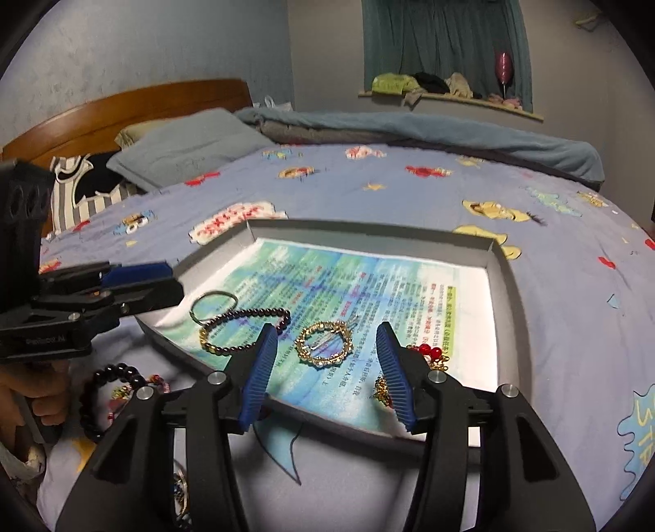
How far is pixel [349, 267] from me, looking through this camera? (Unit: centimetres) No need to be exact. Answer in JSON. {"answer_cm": 25}
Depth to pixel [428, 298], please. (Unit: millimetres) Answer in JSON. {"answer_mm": 195}
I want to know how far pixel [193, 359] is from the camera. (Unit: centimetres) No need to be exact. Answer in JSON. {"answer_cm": 13}
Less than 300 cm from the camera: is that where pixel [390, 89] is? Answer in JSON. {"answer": true}
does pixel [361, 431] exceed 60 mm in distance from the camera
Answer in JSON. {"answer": true}
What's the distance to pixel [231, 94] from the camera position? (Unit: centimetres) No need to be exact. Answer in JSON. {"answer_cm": 132}
